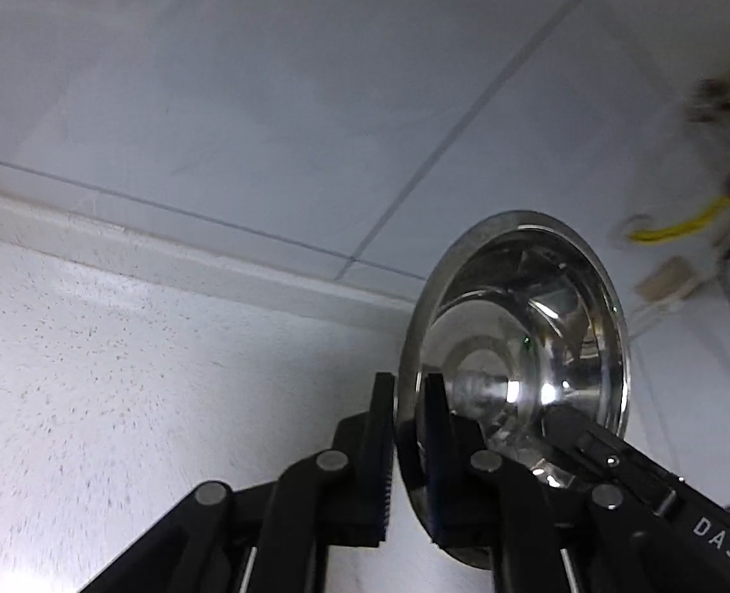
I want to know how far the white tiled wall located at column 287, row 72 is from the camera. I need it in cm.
Estimated at 20.6 cm.

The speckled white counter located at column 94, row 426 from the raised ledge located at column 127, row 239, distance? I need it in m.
My estimate is 0.154 m.

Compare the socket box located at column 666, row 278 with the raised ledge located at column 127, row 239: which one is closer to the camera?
The raised ledge sits closer.

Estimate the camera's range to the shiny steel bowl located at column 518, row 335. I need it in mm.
Depth: 185 mm.

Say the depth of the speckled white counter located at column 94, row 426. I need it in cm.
24.8 cm, roughly.

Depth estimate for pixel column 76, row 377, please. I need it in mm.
About 258 mm from the camera.

